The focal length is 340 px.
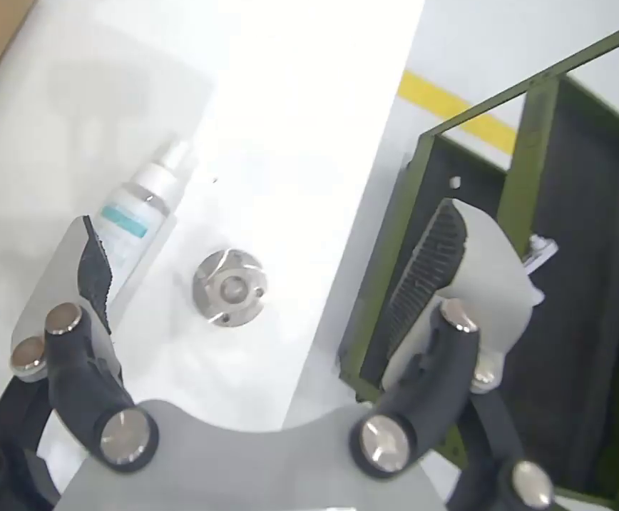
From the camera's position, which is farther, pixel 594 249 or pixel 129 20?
pixel 594 249

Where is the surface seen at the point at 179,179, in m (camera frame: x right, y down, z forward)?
(-0.098, -0.055, 0.241)

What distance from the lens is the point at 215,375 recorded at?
0.26m

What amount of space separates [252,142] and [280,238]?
0.265ft

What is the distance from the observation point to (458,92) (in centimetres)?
112.1

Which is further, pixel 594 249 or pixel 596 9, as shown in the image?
pixel 596 9

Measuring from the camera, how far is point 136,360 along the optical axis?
23.9 cm

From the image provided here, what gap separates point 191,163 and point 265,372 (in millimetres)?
169

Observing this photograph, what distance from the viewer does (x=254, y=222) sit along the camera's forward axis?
266 millimetres

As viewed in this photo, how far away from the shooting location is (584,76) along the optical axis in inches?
51.61

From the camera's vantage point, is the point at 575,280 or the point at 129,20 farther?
the point at 575,280

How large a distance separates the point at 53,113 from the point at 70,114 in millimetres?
12

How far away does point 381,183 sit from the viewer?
1.03 m

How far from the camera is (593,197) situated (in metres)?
0.66

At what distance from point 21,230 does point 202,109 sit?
15.7cm

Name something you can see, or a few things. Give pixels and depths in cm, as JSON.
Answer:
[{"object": "small spray bottle", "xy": [140, 209], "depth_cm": 20.7}, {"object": "metal disc", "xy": [230, 289], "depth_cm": 25.1}]

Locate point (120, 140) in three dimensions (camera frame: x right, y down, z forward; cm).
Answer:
(-14.3, -8.5, 23.2)

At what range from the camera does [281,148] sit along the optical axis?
0.27 m
